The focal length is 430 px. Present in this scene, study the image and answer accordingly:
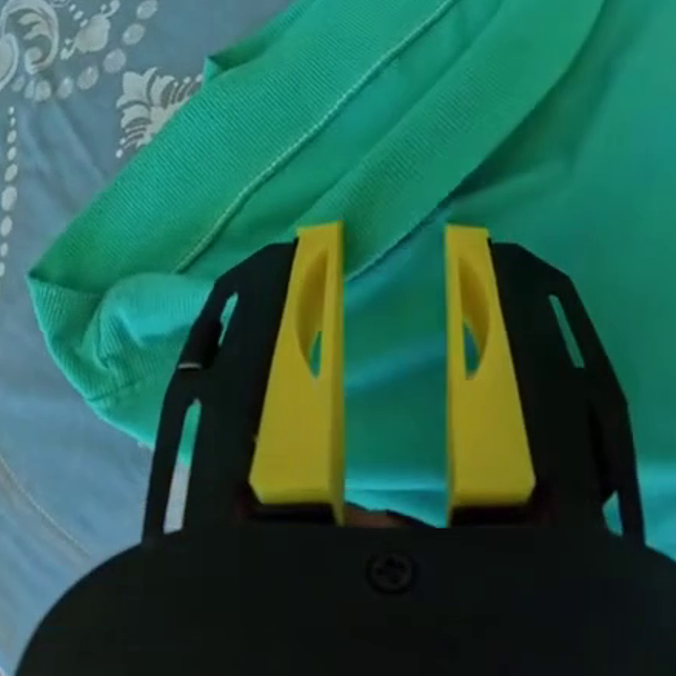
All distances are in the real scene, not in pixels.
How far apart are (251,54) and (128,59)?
0.382ft

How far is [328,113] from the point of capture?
215 millimetres

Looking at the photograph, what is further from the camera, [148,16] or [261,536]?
[148,16]

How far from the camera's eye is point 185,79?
256 millimetres

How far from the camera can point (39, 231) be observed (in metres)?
0.287

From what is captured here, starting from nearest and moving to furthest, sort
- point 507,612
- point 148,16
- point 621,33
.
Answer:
point 507,612
point 621,33
point 148,16

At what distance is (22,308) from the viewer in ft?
0.970

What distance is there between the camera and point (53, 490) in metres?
0.304

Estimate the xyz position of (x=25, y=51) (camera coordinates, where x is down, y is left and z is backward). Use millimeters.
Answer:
(-239, 303, -281)

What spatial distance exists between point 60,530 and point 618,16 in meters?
0.550

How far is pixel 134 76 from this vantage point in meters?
0.263

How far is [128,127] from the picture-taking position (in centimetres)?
26.6

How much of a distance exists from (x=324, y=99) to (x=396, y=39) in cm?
5.4

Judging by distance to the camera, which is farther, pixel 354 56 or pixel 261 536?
pixel 354 56

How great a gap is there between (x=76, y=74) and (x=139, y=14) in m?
0.072

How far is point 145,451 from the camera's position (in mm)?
268

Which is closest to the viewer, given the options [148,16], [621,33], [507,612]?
[507,612]

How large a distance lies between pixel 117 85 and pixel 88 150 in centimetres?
5.4

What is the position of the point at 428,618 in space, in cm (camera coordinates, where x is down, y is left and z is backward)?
(3.7, -1.0, -5.0)

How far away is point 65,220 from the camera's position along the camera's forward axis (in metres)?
0.282

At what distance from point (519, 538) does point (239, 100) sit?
0.244 meters

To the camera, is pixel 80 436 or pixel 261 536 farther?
pixel 80 436

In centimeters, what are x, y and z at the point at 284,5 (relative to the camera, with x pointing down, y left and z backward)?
(-22.5, 4.4, -23.8)
